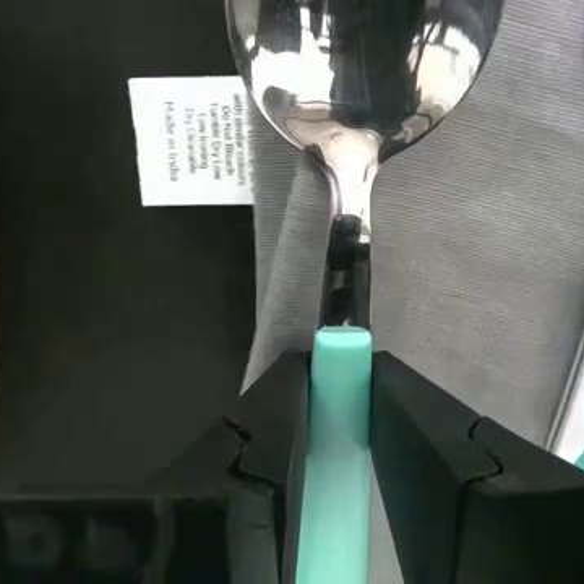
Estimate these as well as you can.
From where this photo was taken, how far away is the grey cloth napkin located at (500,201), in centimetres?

roughly 9.9 centimetres

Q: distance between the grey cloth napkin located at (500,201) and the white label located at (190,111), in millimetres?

roughly 62 millimetres

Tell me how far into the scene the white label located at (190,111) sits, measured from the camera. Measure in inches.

roughly 4.1 inches

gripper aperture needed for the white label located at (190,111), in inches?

roughly 0.9 inches

